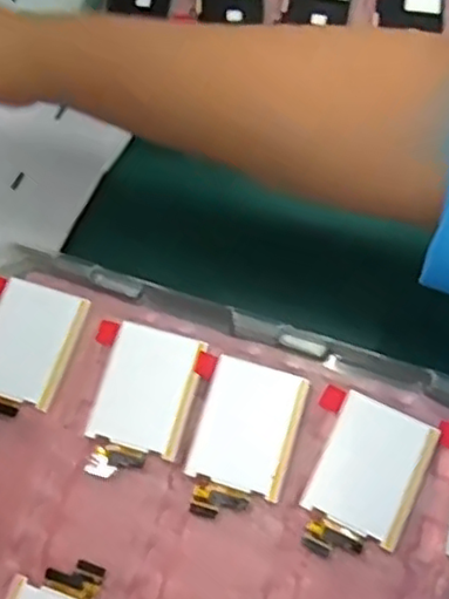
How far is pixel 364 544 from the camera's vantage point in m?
0.259

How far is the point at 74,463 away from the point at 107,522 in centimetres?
2.5

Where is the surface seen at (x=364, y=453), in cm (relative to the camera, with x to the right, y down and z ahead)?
(5.1, 5.6, 26.9)

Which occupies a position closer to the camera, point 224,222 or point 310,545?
point 310,545

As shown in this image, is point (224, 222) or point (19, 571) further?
point (224, 222)

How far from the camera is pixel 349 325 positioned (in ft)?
1.298

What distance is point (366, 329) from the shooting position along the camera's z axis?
1.294ft

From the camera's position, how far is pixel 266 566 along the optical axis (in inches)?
10.16

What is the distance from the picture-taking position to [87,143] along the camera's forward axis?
395 millimetres

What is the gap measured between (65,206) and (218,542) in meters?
0.205

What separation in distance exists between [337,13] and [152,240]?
0.496 feet

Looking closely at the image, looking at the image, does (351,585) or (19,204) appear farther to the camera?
(19,204)

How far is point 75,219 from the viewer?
0.390 meters

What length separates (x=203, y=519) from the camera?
26.3cm

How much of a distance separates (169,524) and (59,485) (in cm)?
4.4

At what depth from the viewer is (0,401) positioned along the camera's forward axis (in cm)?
27.7

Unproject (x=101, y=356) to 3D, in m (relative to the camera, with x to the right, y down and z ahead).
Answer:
(-0.049, 0.023, 0.287)

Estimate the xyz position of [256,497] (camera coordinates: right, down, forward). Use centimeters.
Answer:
(1.1, 7.1, 26.5)

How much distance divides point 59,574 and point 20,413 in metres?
0.061

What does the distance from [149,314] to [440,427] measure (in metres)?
0.120

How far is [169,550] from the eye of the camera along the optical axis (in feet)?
0.858
